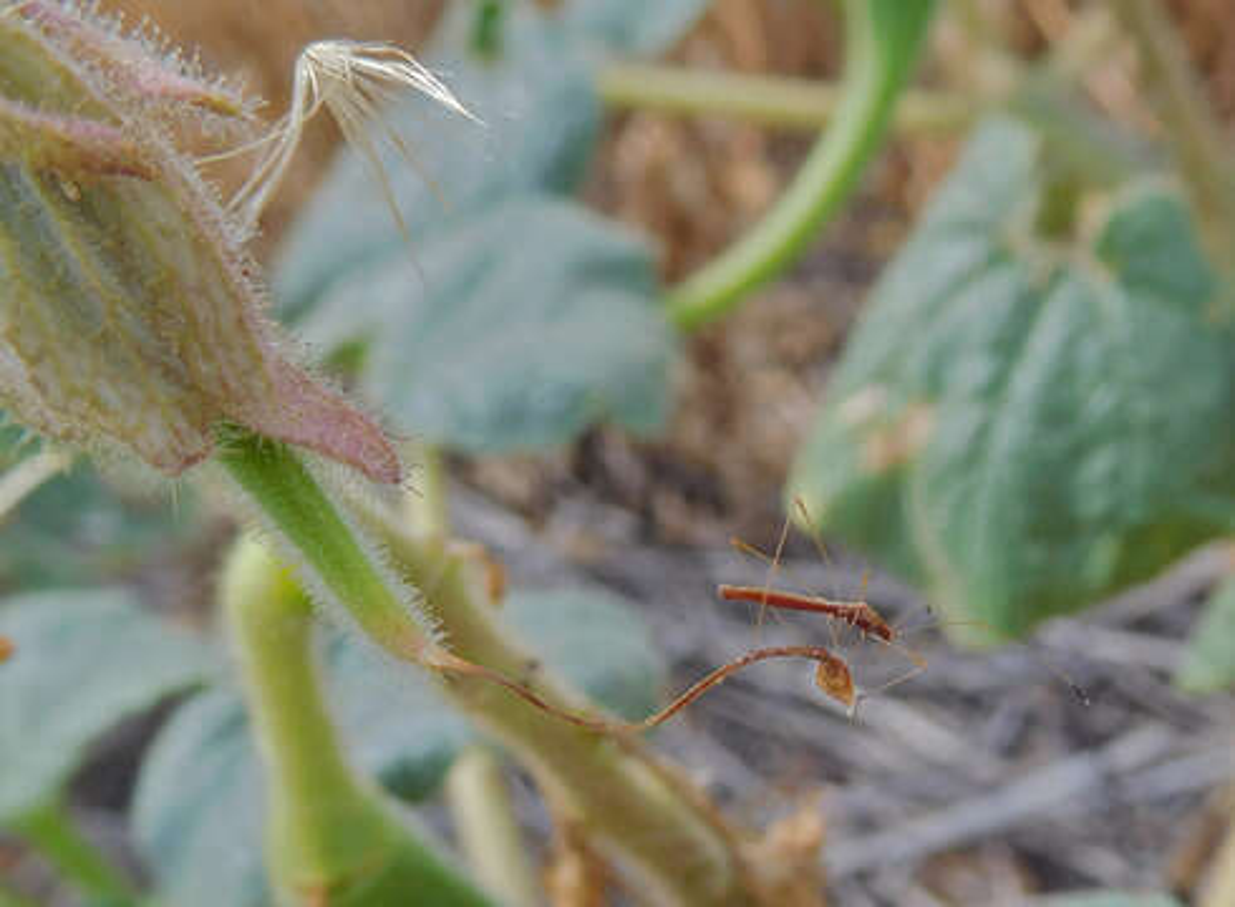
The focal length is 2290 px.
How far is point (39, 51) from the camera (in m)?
0.09
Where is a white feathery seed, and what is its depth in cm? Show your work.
Pixel: (351, 112)
Opposite edges: (230, 205), (417, 61)
Span in the image = √((417 - 230)² + (205 - 61)²) = 236 px
Physical span ≈ 1.0 cm
Depth = focal length × physical span / span in the image = 2290 × 1.0 / 236 = 9.7 cm
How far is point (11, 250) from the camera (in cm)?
8.7
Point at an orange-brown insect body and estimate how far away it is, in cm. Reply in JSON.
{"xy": [812, 605], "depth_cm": 9.9}
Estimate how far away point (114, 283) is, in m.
0.09
